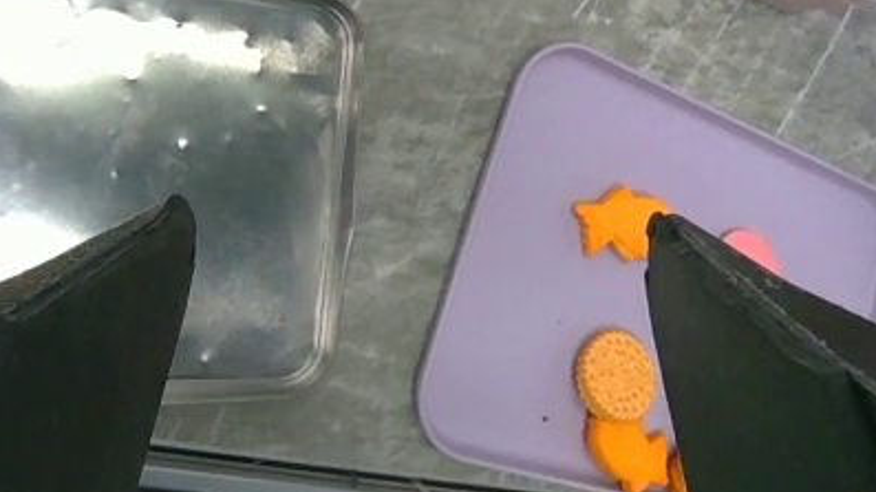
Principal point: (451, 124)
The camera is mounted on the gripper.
Please report the offset of the tin lid from the fingertips as a signed x, y, z triple in mm along the camera axes x forward, y left, z up.

(219, 139, 1)

